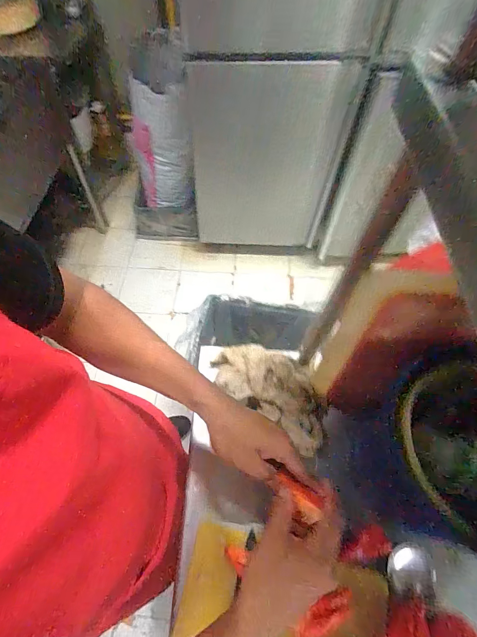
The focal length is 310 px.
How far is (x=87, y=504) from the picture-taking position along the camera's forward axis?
216 mm

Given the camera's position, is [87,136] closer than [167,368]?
No

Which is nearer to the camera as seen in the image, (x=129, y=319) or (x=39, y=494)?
(x=39, y=494)

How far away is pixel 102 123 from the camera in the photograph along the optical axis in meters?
1.412

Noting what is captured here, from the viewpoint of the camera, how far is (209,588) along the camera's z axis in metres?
0.346

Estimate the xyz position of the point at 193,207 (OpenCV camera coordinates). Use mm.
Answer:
(-232, -528, 1570)

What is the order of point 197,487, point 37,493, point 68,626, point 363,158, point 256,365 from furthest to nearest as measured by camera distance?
point 363,158, point 256,365, point 197,487, point 68,626, point 37,493

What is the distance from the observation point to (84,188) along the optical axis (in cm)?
153.2

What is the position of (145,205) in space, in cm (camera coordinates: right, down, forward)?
(-48.1, -56.1, 161.7)

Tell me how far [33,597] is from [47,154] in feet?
5.386

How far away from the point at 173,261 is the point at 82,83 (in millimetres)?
770

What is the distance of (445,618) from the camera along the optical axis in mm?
343

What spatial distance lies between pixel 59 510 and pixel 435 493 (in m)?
0.417

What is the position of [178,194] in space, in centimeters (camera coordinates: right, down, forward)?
(-29.6, -57.7, 153.4)

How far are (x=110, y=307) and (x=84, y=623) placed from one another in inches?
11.34

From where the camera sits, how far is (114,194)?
1.640 m

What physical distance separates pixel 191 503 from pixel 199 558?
0.216 feet

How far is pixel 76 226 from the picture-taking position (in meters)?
1.631

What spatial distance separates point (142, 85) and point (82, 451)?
4.496ft

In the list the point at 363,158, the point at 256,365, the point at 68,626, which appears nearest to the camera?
the point at 68,626

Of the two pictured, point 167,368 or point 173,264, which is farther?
point 173,264

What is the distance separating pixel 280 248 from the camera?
1.671 metres

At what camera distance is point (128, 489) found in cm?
28.3
